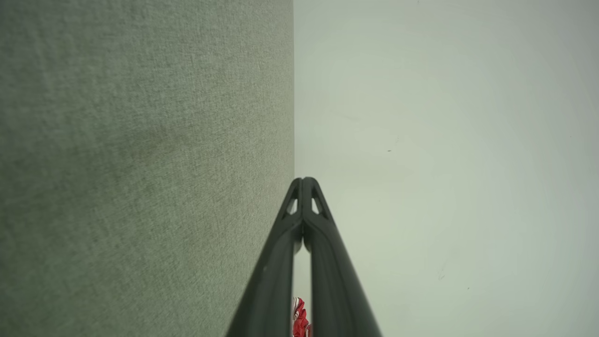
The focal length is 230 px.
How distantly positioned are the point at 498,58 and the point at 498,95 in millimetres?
60

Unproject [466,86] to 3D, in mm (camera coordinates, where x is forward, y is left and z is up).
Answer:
(377, -287, 130)

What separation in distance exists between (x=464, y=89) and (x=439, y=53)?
0.246ft

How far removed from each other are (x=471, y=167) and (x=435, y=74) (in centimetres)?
17.3

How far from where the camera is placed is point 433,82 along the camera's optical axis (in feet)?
1.266

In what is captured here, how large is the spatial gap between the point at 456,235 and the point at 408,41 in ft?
1.186

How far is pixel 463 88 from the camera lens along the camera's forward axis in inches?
14.92

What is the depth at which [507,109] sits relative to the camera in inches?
14.39

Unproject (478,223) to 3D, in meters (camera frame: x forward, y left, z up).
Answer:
(0.406, -0.332, -0.111)

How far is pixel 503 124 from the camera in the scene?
0.372 m

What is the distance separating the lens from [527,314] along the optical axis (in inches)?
16.69

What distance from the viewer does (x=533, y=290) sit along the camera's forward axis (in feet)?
1.380

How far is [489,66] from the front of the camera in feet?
1.185

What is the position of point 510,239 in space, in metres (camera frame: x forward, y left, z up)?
(0.409, -0.400, -0.144)

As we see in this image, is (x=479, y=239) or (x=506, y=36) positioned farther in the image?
(x=479, y=239)

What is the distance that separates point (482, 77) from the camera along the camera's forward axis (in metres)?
0.367

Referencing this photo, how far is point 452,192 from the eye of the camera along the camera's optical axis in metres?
0.398

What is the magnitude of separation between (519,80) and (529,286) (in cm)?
39.6

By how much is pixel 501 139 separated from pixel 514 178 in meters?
0.076
